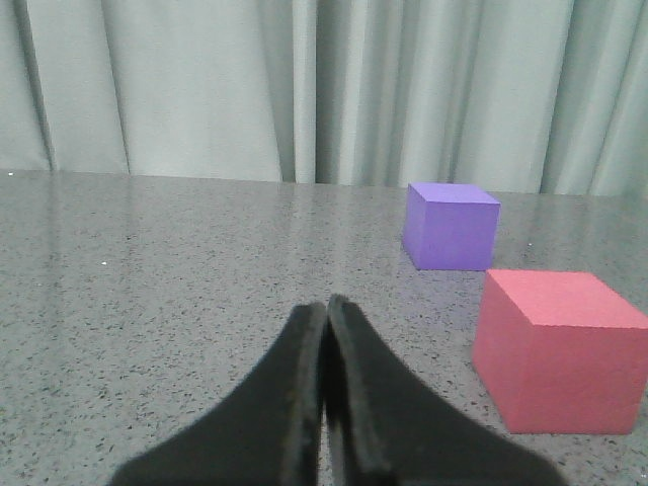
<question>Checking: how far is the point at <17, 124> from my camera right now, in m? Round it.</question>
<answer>0.62 meters.</answer>
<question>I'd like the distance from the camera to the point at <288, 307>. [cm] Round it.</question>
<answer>34 centimeters.</answer>
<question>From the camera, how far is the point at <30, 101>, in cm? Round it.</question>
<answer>62 centimeters.</answer>
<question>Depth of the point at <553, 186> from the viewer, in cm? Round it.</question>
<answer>70 centimeters.</answer>
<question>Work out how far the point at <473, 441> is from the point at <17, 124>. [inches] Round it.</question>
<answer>28 inches.</answer>
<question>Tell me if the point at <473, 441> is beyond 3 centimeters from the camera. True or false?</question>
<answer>True.</answer>
